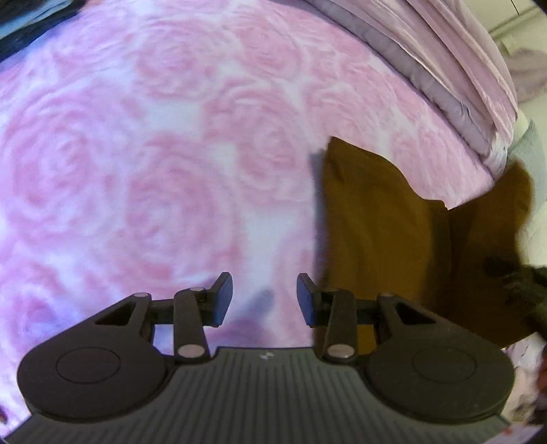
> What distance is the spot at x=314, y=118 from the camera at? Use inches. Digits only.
11
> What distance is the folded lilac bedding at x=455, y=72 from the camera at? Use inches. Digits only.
15
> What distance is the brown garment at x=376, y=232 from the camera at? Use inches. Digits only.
10
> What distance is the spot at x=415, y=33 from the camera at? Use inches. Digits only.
13
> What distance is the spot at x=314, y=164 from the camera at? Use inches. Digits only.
10
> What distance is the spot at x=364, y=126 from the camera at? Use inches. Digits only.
13
